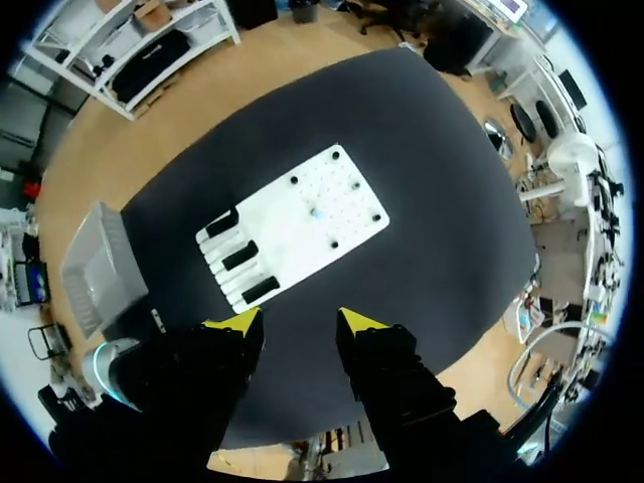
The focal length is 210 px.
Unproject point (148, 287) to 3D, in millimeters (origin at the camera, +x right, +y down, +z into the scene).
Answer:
(-338, 110, 348)

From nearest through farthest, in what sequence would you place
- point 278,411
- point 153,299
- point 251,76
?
1. point 278,411
2. point 153,299
3. point 251,76

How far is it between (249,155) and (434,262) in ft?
1.240

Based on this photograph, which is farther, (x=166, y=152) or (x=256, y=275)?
(x=166, y=152)

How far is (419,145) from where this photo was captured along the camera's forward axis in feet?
1.110

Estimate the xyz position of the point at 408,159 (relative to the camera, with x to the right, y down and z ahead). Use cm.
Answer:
(18.0, -13.7, 33.8)

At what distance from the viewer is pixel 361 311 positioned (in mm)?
329

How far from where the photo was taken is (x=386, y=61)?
350mm

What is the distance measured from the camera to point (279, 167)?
34.6 centimetres

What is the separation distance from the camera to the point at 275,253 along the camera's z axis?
0.334 metres

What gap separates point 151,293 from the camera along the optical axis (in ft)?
1.137

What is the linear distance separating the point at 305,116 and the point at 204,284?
35.5 centimetres

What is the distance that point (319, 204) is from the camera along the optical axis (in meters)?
0.335

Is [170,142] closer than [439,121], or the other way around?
[439,121]

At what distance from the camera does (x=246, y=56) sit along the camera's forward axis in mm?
1153

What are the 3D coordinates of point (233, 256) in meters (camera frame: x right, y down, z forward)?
(-0.116, 0.033, 0.318)

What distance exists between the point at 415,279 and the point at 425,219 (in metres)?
0.104

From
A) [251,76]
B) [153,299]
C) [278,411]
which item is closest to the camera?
[278,411]

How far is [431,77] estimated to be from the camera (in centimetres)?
34.6

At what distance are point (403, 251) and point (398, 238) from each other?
0.85 inches

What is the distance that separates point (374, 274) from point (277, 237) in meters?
0.168

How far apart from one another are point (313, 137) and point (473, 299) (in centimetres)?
44.2

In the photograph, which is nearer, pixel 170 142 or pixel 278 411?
pixel 278 411
